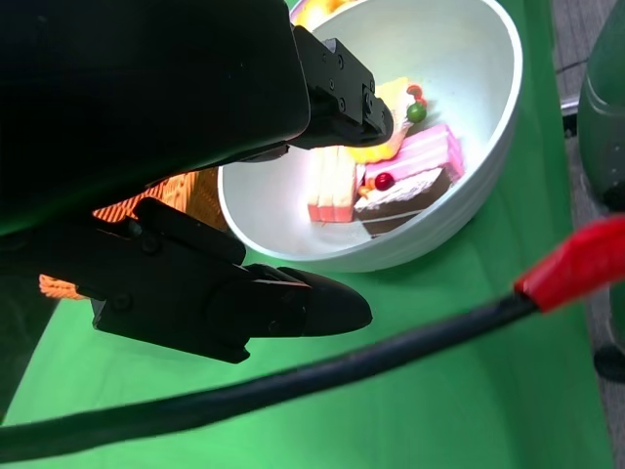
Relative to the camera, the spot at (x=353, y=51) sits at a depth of 30 cm.
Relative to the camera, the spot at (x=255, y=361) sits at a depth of 31 cm.
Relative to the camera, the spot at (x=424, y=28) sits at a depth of 27 cm.
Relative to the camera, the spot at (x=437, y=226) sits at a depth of 20 cm.
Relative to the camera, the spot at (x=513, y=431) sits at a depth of 21 cm.
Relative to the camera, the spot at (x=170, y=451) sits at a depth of 31 cm.
